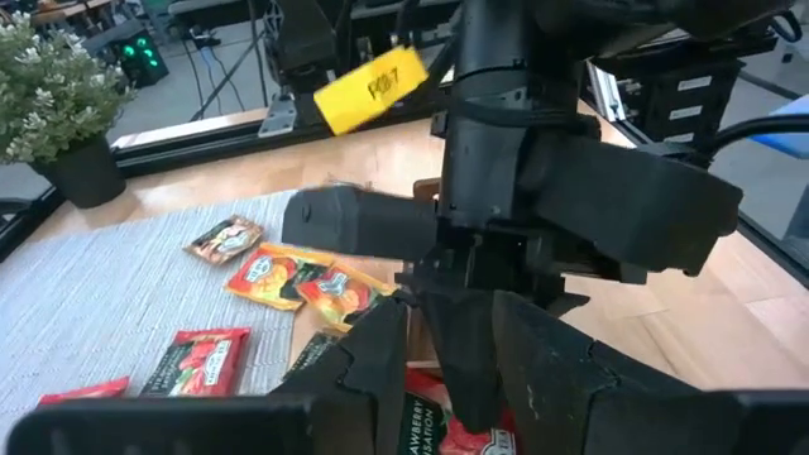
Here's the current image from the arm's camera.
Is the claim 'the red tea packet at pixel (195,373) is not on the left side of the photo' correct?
no
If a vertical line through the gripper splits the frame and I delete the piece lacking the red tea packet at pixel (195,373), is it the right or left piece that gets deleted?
right
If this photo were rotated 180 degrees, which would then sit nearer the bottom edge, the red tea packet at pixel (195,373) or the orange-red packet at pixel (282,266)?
the orange-red packet
